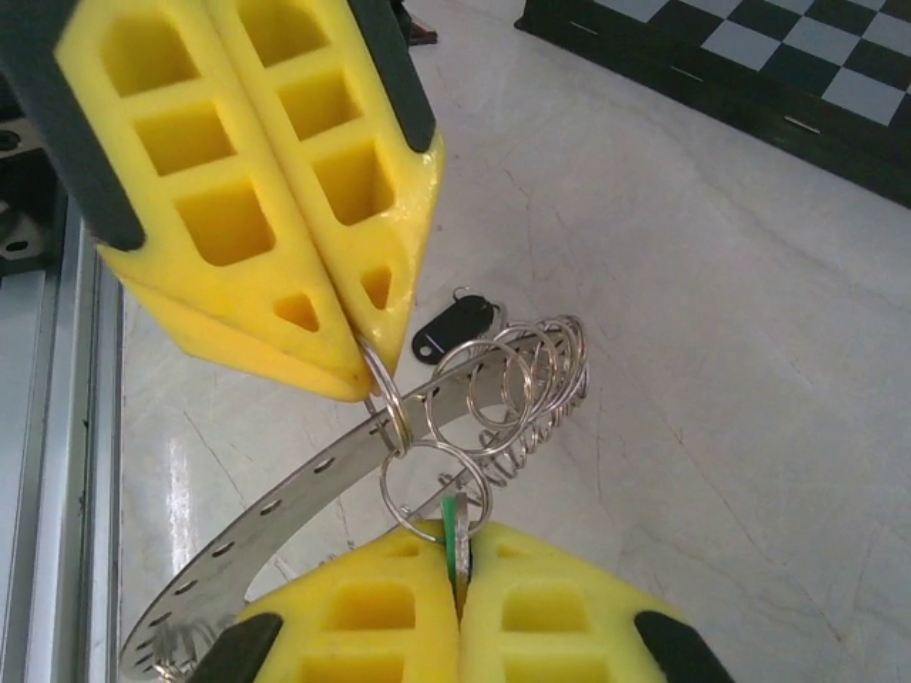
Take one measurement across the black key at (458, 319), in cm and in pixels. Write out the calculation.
Physical span ≈ 4.7 cm
Opposite edges: (412, 345), (489, 303)
Apparent span = sqrt((489 - 412)^2 + (345 - 303)^2) = 88 px
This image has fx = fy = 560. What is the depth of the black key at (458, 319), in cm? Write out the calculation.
Depth = focal length * physical span / apparent span = 560 * 4.7 / 88 = 29.9 cm
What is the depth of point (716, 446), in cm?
26.6
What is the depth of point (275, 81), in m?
0.08
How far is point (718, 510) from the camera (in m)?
0.25
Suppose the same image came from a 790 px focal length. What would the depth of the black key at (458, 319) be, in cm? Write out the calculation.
Depth = focal length * physical span / apparent span = 790 * 4.7 / 88 = 42.2 cm
